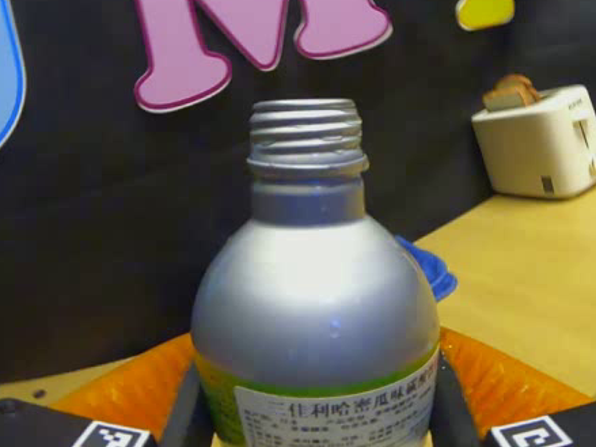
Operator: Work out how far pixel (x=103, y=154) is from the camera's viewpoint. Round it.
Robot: ~46 cm
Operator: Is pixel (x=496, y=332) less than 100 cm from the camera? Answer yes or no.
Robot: Yes
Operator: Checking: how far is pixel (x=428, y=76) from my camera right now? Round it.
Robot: ~61 cm
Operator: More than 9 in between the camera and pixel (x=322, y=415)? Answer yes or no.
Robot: No
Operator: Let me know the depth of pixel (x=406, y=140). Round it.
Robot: ~64 cm
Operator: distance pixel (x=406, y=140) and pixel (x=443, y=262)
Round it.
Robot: ~23 cm
